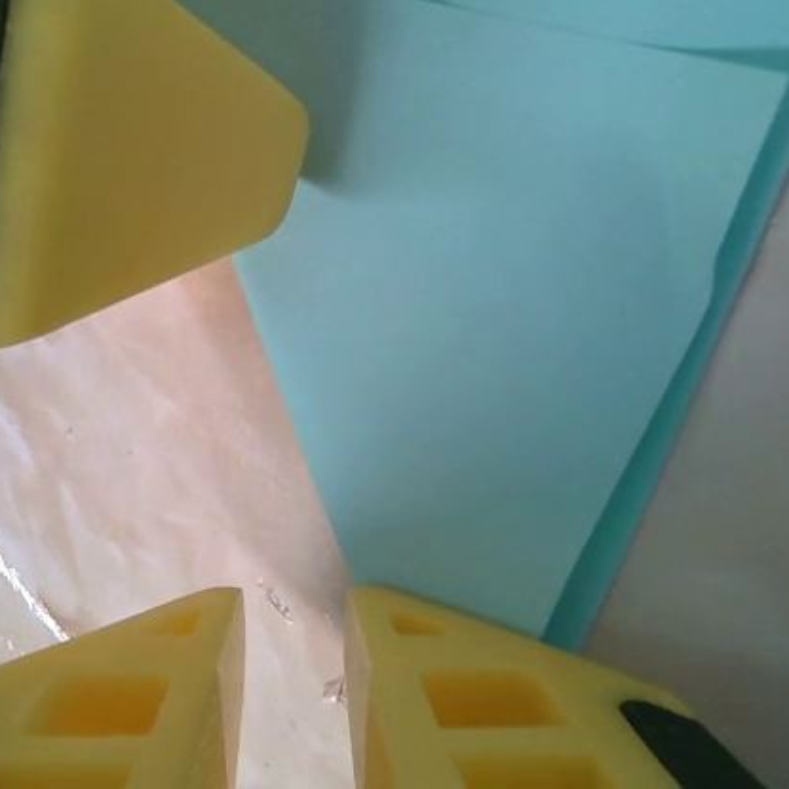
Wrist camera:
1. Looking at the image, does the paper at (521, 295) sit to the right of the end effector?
Yes.
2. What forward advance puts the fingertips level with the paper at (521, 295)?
0.007 meters.
